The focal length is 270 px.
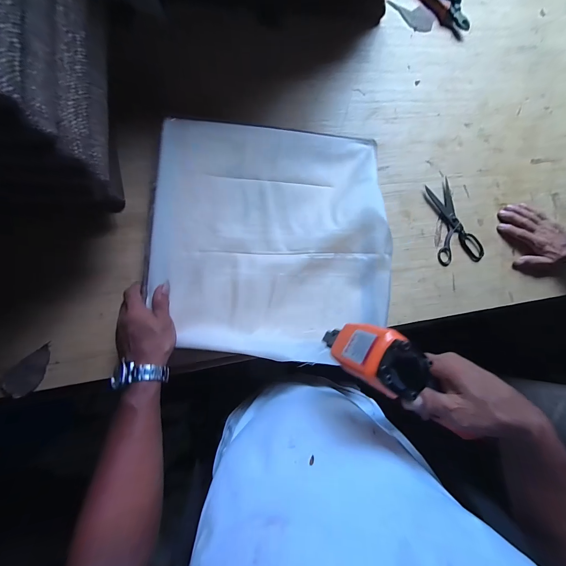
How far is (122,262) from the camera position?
473 millimetres

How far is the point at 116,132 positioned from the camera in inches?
18.50

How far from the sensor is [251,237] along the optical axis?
480mm

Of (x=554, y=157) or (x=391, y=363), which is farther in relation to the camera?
(x=554, y=157)

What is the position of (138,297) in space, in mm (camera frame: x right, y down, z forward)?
(-224, 22, 423)

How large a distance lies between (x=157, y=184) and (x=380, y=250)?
397 millimetres

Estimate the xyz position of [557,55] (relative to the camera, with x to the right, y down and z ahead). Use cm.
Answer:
(61.2, -50.9, 61.0)

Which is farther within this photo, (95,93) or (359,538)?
(95,93)

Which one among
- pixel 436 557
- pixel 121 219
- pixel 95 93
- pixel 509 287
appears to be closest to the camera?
pixel 436 557

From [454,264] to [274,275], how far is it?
39.3 centimetres

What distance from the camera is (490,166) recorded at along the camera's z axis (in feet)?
1.997

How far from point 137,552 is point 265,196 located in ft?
1.679

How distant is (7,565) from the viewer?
1127 millimetres

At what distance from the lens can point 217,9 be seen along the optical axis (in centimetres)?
48.7

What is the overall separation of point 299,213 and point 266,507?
40.6 centimetres

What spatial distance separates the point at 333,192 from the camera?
19.22 inches

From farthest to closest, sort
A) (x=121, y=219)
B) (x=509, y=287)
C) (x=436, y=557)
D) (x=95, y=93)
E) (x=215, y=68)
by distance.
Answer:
(x=509, y=287), (x=215, y=68), (x=121, y=219), (x=95, y=93), (x=436, y=557)

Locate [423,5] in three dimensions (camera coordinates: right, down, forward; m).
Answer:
(0.312, -0.616, 0.605)

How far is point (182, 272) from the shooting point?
448mm

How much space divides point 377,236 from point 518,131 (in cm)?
48.7

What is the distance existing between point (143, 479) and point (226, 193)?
430mm

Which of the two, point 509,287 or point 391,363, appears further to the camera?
point 509,287

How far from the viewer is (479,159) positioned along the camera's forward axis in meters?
0.605
